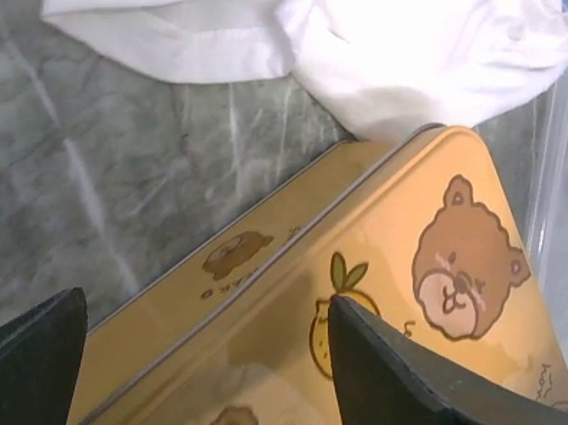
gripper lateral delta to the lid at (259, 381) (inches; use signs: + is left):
-0.6
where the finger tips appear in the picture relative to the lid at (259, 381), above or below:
above
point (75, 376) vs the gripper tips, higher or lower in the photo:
lower
